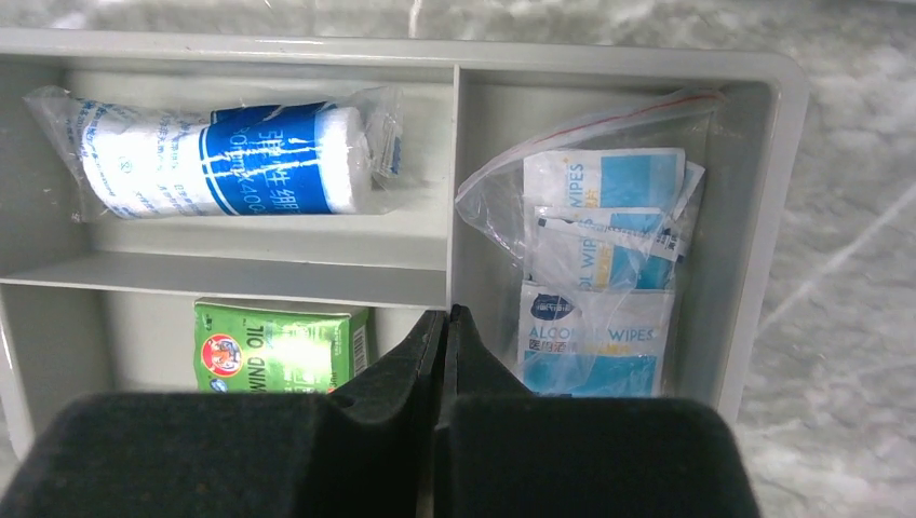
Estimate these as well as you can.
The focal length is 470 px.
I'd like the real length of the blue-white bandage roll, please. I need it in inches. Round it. 3
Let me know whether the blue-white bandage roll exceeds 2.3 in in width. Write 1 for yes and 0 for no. 0
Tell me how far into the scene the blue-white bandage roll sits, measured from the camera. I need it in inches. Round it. 5
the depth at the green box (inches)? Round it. 6
